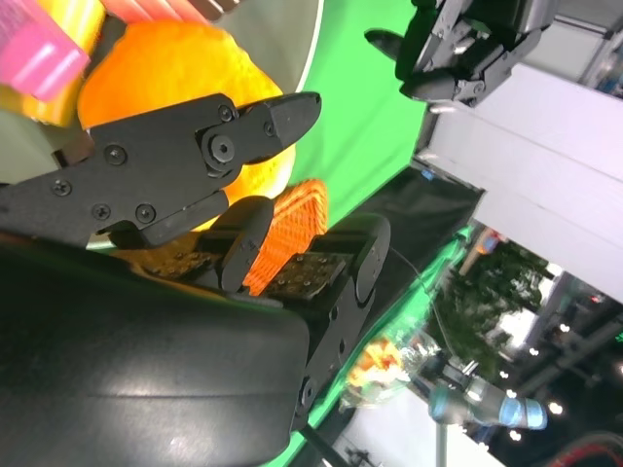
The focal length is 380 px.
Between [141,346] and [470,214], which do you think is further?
[470,214]

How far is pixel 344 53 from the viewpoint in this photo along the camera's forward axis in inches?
15.40

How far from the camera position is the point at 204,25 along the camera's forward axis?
6.97 inches

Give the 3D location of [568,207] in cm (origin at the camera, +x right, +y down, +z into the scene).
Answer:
(149.9, -14.8, 222.9)

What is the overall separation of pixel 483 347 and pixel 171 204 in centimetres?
430.6

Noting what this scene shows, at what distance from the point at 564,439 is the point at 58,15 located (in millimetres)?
6191

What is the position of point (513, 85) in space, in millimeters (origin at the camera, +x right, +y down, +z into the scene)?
(1136, -853, 2166)

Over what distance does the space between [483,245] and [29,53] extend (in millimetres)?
3230

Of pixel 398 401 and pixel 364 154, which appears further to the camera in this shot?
pixel 398 401

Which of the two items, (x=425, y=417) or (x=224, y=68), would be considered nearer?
(x=224, y=68)

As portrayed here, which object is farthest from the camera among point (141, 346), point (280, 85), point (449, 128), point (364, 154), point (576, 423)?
point (576, 423)

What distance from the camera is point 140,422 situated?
6.6cm

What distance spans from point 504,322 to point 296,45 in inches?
173.60

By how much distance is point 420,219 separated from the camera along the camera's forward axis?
107.0 centimetres

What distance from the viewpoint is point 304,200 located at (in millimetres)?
321

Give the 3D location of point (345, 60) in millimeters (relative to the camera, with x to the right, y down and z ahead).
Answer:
(30, -182, 399)

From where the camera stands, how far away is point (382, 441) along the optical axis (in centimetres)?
163.8

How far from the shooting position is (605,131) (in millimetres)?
1929

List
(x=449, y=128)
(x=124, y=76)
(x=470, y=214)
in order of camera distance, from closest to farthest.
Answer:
(x=124, y=76)
(x=470, y=214)
(x=449, y=128)

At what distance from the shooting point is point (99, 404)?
6.1 centimetres

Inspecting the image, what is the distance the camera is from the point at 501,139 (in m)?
2.352

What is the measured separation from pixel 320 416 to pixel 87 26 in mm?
883

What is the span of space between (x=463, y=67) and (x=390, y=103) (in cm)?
28.8
